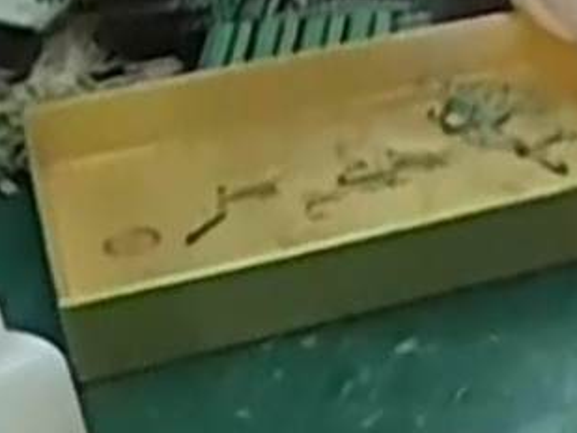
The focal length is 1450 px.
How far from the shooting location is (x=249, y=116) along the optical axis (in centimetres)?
80.3

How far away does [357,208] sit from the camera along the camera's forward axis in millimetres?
768

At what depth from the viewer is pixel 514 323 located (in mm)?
648

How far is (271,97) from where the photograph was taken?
0.807 metres

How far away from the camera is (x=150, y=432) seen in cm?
61.1

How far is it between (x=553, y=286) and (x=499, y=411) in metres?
0.106

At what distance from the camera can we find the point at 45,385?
0.516 meters

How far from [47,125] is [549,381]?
1.031 ft

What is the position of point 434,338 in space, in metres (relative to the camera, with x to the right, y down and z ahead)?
(0.064, 0.054, 0.640)

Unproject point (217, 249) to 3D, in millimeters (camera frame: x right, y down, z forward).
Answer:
(-35, 17, 742)

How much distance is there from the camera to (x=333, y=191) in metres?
0.774

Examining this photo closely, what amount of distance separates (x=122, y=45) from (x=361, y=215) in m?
0.278

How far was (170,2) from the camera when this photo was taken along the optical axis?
37.31 inches

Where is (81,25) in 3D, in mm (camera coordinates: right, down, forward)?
(-131, -122, 971)

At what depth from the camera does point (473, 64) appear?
0.849m

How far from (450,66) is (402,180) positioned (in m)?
0.102
